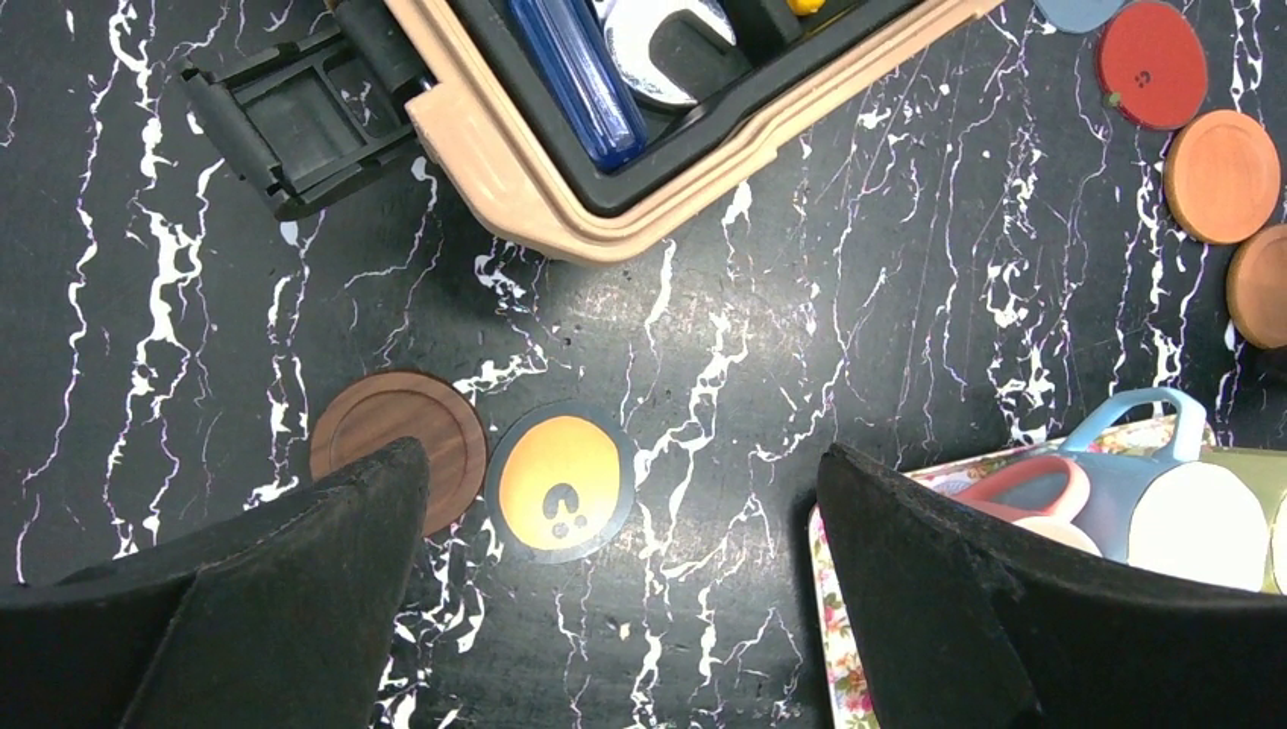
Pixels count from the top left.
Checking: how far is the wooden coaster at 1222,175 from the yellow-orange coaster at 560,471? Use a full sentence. The Euclidean distance from the wooden coaster at 1222,175 to the yellow-orange coaster at 560,471 measures 48 cm.
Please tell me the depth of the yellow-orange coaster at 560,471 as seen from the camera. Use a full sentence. From the viewpoint of this photo, the yellow-orange coaster at 560,471 is 36 cm away.
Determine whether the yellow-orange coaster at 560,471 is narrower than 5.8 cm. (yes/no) No
